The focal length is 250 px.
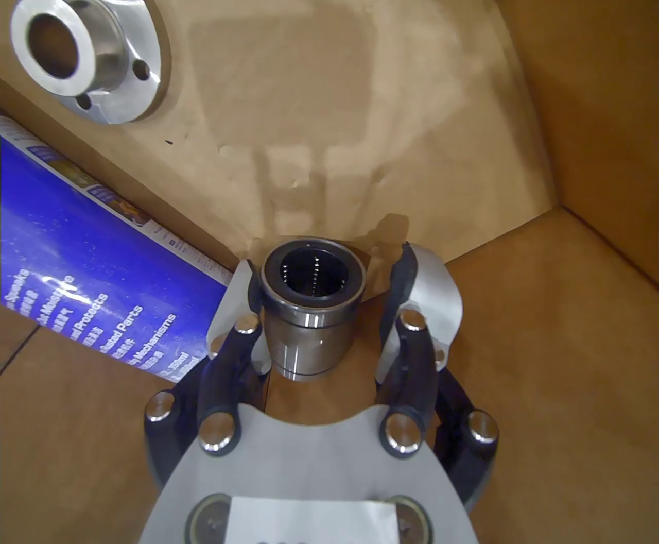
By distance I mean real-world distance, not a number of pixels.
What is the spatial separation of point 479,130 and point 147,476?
222mm

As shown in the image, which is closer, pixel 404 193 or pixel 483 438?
pixel 483 438

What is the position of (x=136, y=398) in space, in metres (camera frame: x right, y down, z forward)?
(-0.100, 0.072, 0.126)

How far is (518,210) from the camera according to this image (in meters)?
0.12

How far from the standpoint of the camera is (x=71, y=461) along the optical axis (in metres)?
0.09

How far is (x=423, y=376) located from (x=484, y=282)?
0.266 feet

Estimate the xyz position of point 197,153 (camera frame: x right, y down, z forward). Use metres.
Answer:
(-0.057, -0.050, 0.109)

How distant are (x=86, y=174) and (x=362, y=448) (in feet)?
0.50

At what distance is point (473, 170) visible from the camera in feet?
0.36

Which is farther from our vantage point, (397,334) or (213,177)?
(213,177)

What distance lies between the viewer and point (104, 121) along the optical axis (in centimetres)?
9.3

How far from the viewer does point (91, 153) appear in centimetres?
10.9

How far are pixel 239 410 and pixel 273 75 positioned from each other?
11.3 centimetres

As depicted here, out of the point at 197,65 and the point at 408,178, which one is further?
the point at 408,178

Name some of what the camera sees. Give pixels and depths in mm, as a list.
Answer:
- upright steel bearing [312, 308]: 97 mm

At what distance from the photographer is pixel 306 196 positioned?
121 mm

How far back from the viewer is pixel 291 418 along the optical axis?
149mm

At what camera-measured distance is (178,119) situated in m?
0.10
